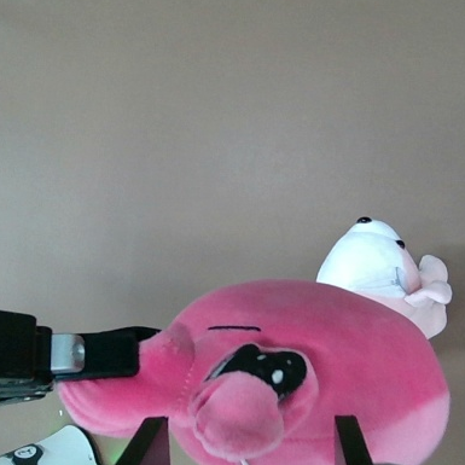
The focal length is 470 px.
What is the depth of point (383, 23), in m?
0.591
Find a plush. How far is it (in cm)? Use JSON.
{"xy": [255, 367], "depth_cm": 21.1}
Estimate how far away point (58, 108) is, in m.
1.007
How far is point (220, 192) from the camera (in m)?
0.754
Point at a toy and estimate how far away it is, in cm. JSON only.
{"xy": [370, 263], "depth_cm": 44.0}
